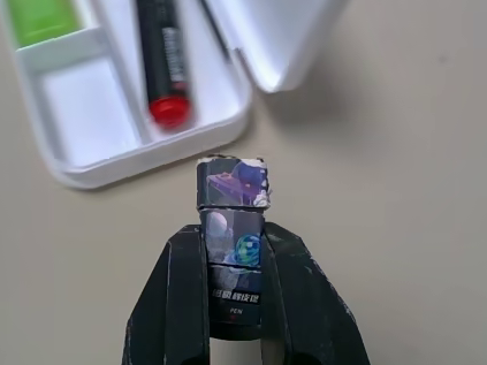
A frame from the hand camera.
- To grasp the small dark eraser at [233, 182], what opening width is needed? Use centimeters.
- Approx. 1.2cm
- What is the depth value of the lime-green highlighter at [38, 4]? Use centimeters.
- Approx. 19.7cm
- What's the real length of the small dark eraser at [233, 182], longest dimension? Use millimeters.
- Approx. 18mm
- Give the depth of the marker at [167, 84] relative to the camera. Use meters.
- Approx. 0.182m
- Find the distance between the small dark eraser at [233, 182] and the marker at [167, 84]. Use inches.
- Approx. 3.3in
